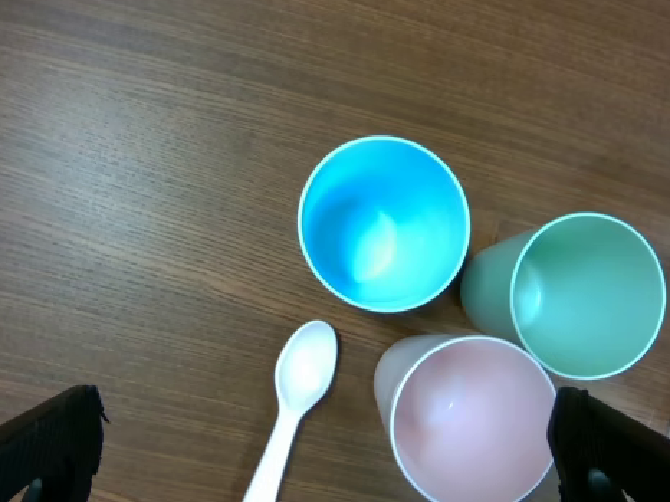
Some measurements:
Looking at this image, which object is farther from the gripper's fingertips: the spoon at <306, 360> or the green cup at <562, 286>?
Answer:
the green cup
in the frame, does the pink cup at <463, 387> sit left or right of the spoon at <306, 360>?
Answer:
right
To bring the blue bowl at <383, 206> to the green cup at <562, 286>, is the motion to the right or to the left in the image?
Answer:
right
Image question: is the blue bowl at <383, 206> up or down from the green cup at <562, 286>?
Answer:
up
